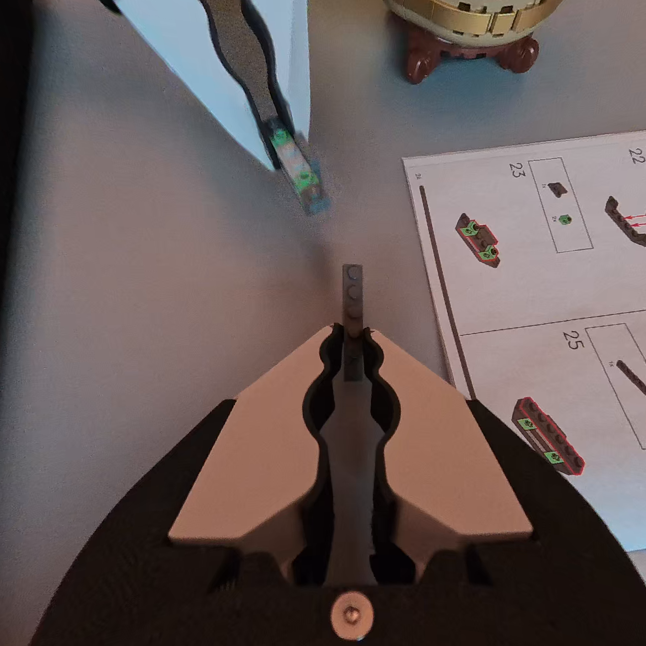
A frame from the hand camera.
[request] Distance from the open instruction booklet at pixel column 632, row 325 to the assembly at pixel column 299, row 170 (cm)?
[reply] approx. 15.7 cm
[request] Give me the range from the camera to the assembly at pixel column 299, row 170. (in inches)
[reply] approx. 5.7 in
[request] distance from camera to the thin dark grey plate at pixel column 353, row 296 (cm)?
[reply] approx. 14.9 cm
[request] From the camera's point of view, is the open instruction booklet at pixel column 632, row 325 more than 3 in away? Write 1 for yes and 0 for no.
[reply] 1
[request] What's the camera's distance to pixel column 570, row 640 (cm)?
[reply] approx. 4.0 cm
